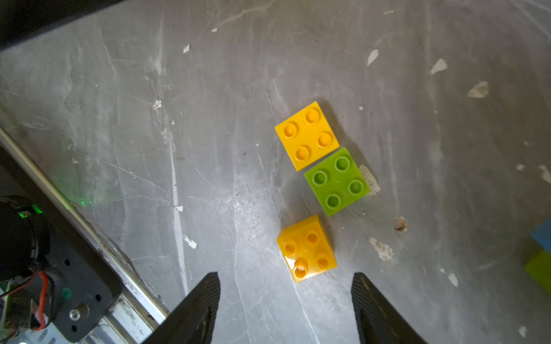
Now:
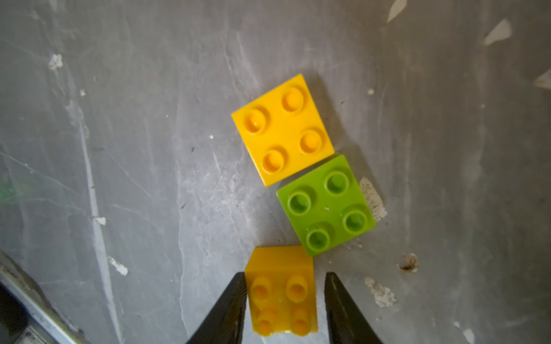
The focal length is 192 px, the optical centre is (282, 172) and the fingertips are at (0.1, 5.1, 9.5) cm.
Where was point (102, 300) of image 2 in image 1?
[177, 270]
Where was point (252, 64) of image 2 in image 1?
[283, 97]
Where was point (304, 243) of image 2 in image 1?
[324, 204]
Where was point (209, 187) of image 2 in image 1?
[256, 178]
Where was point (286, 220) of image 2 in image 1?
[310, 194]
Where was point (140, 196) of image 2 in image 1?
[208, 188]
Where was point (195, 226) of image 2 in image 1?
[246, 207]
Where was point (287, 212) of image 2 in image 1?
[312, 185]
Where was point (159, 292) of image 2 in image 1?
[219, 260]
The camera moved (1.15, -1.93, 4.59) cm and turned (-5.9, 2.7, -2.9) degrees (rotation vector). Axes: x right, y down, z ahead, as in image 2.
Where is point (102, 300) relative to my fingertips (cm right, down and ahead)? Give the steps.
Same point in image 1: (177, 270)
Lens distortion: small
Corrected for the turn = (177, 270) rotated by (5.9, -2.7, 2.9) degrees = (166, 243)
Parallax in x = 166 - 102 = 64 px
Pixels from centre = 166 - 282 = -116 px
Depth = (focal length · move right - pixels from centre · move ahead) / parallax = (192 · 1.15 - (-116) · 4.59) / 64 = (220.8 - (-532.44)) / 64 = 753.24 / 64 = 11.8 cm
Right of the camera ≈ -11.1 cm
Down from the camera ≈ 7.3 cm
Offset = (right, down, depth) - fingertips = (-11.1, 7.3, 11.8) - (0.1, 5.1, 9.5) = (-11.2, 2.2, 2.3) cm
Between the fingers? no
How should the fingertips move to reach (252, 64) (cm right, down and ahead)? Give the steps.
Same point in image 1: (283, 97)
Lens distortion: small
Corrected for the turn = (283, 97) rotated by (5.9, -2.7, 2.9) degrees = (278, 73)
Parallax in x = 278 - 252 = 26 px
Pixels from centre = 278 - 282 = -4 px
Depth = (focal length · move right - pixels from centre · move ahead) / parallax = (192 · 1.15 - (-4) · 4.59) / 26 = (220.8 - (-18.36)) / 26 = 239.16 / 26 = 9.2 cm
Right of the camera ≈ -1.4 cm
Down from the camera ≈ -4.8 cm
Offset = (right, down, depth) - fingertips = (-1.4, -4.8, 9.2) - (0.1, 5.1, 9.5) = (-1.5, -9.9, -0.3) cm
Between the fingers? no
